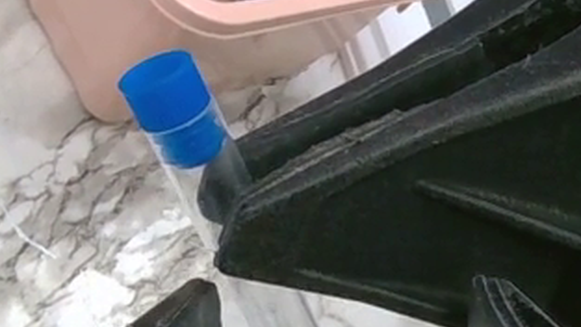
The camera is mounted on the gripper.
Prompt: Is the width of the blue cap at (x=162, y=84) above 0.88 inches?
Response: No.

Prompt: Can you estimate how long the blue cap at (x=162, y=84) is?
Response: At full length, the blue cap at (x=162, y=84) measures close to 0.7 inches.

